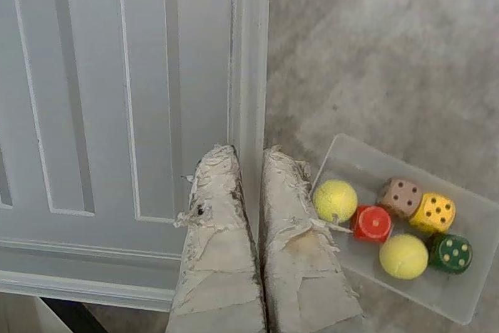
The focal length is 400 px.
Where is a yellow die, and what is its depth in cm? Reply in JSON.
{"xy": [433, 216], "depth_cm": 58.9}
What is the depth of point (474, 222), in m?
0.58
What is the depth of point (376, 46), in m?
0.71
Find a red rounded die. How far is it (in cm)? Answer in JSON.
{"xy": [372, 224], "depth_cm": 59.1}
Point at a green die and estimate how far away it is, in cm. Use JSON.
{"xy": [450, 246], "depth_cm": 57.7}
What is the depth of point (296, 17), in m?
0.73
